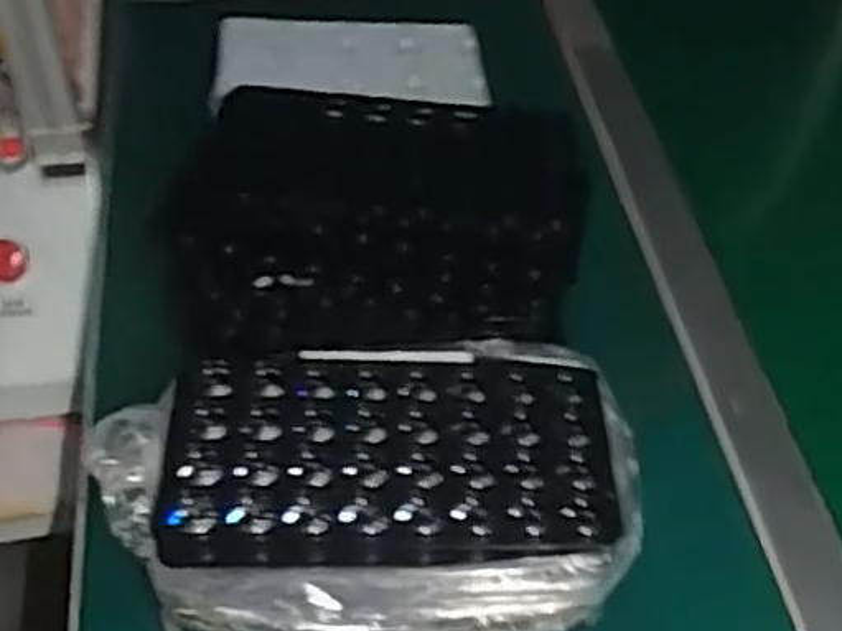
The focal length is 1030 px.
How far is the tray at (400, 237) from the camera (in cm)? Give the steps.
Edges: (161, 222), (585, 222)
Actual size ≈ 23.9 cm
Size in pixels = 585 − 161 = 424 px
Depth = focal length × actual size / size in pixels = 1030 × 23.9 / 424 = 58.1 cm
